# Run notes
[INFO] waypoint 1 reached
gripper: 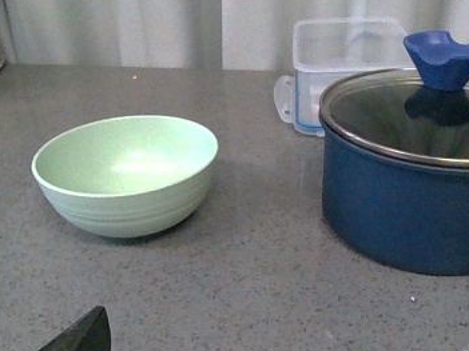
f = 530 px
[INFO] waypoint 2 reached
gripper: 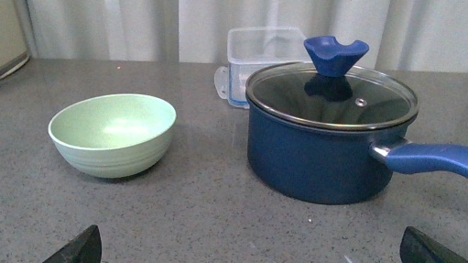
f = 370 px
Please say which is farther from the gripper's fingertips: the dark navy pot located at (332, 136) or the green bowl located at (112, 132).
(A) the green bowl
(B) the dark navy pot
A
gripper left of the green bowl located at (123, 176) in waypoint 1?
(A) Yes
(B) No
B
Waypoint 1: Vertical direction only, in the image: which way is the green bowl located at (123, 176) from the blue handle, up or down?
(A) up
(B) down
B
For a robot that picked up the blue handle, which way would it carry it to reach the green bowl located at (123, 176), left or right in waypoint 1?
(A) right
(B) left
B
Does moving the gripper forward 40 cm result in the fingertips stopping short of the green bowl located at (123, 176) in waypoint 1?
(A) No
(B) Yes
A
